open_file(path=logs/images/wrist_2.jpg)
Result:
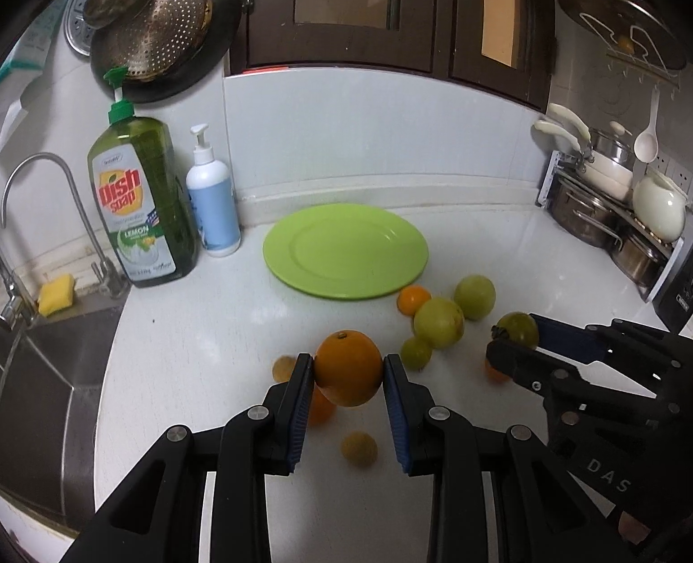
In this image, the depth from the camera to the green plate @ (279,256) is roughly 14 in.
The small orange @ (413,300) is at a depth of 11 in.
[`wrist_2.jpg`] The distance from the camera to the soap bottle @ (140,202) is 10 in.
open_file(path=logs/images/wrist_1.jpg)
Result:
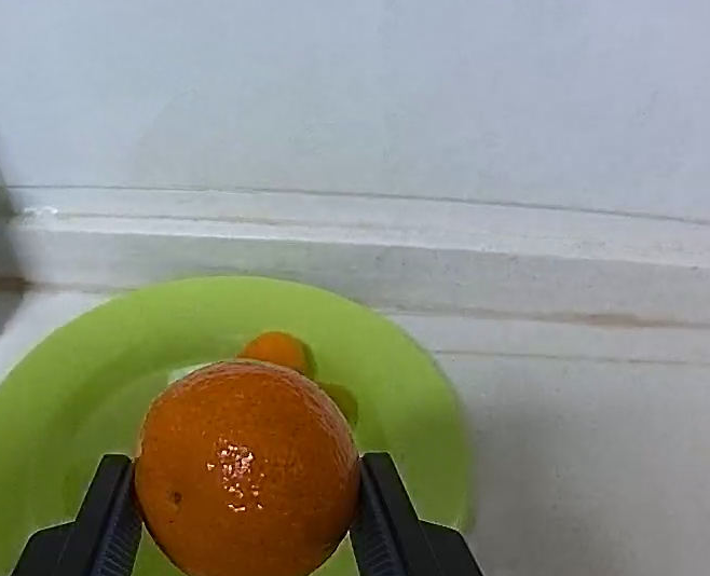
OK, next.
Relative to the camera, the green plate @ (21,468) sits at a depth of 10 in.
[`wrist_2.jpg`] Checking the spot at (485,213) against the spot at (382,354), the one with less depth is the spot at (382,354).
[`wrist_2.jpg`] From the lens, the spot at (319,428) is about 8 in away.
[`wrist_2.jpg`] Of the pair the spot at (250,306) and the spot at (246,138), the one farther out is the spot at (246,138).
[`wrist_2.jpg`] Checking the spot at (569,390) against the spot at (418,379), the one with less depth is the spot at (569,390).
